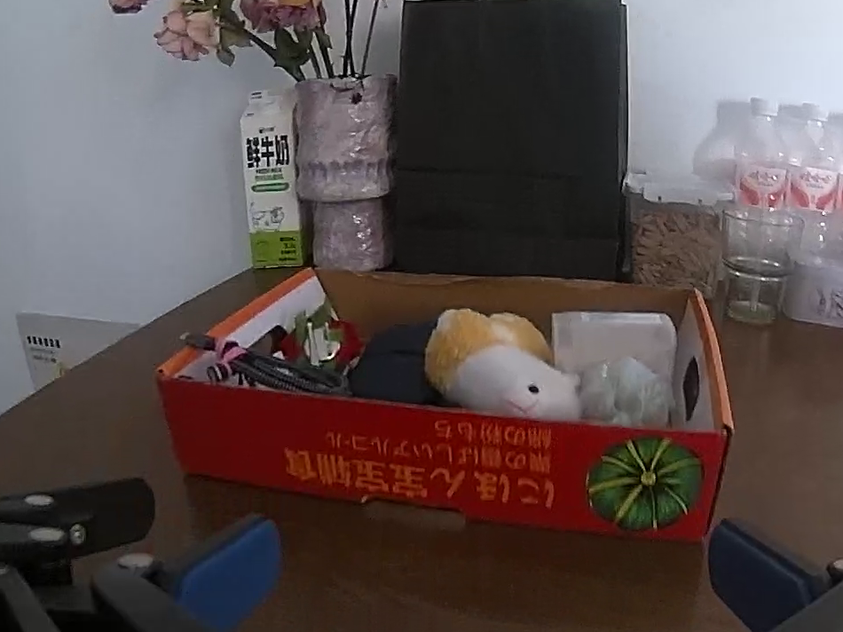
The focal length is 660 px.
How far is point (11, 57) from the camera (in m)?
0.93
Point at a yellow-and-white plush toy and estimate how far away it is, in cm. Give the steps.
Pixel: (492, 363)
Endpoints: (425, 356), (558, 370)
Span in the image = sqrt((558 - 425)^2 + (370 - 356)^2) = 134 px
Actual span ≈ 9.0 cm
Distance from the camera = focal length * actual span / span in the image = 660 * 9.0 / 134 = 44.3 cm
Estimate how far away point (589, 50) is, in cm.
62.3
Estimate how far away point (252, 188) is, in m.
0.80
